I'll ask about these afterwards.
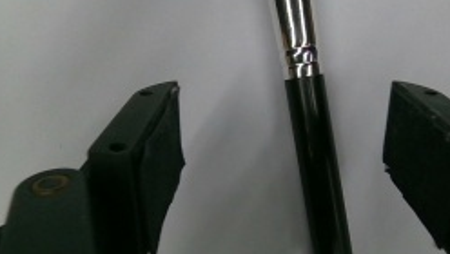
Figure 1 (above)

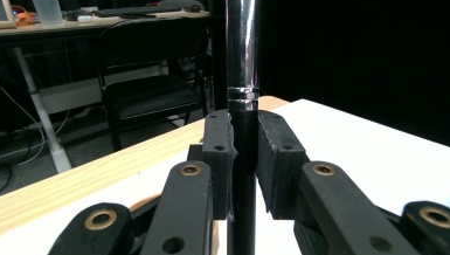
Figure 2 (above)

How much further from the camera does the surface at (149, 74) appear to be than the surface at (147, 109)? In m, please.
0.536 m
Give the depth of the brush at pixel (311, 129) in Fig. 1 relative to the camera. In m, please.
0.112 m
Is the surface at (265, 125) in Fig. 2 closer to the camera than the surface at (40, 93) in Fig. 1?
yes
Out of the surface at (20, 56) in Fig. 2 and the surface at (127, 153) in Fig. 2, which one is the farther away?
the surface at (20, 56) in Fig. 2
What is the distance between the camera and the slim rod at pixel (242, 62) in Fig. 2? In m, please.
0.087 m
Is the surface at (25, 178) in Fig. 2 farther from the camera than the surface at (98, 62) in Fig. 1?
yes
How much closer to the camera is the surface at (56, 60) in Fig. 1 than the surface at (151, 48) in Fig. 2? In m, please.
0.856 m
